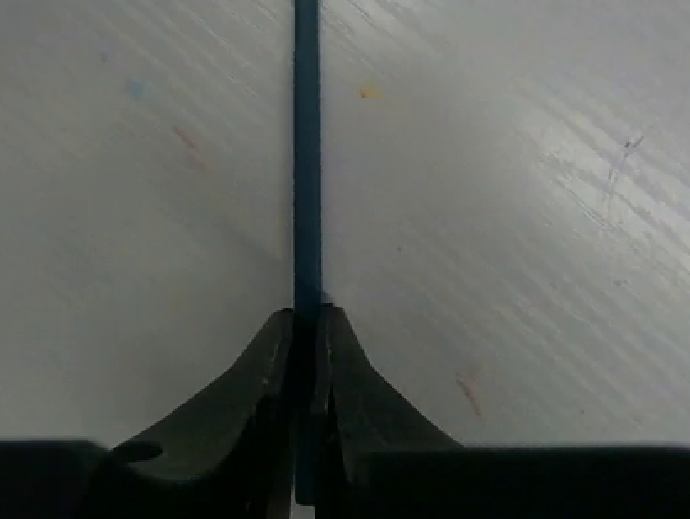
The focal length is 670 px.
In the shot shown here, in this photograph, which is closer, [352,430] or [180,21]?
[352,430]

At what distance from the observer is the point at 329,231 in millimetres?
147

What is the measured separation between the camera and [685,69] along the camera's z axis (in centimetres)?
13.9

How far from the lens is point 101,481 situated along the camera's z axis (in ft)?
0.111

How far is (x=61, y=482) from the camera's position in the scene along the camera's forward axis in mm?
33

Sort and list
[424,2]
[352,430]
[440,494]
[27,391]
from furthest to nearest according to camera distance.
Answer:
[27,391] > [424,2] > [352,430] > [440,494]

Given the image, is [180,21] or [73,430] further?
[73,430]

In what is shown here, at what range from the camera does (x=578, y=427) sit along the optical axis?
0.159 metres

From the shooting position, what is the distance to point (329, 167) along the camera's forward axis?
0.472 ft

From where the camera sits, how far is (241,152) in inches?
5.62

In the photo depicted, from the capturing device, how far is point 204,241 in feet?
0.485

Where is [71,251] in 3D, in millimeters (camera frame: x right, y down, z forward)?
(-62, -2, 148)

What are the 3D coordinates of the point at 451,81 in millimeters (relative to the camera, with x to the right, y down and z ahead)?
(22, -37, 140)

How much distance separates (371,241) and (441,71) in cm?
3.9

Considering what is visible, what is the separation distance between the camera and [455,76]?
139mm

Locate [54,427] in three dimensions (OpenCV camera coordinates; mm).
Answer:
(-70, 40, 159)

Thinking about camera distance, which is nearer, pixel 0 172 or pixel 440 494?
pixel 440 494

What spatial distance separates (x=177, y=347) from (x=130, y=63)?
0.064m

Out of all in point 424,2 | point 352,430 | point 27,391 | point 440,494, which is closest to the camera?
point 440,494

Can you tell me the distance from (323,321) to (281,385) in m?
0.036

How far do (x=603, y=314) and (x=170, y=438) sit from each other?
109 millimetres

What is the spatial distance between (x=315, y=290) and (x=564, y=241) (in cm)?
5.6

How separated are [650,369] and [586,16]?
0.266 feet
